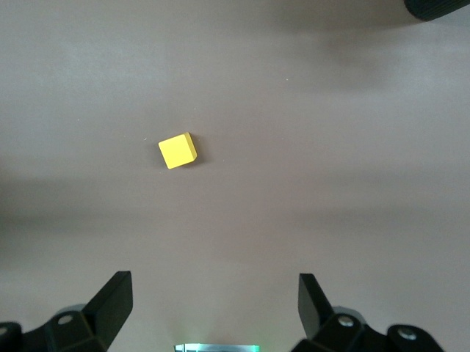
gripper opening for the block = 59 millimetres.
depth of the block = 492 millimetres.
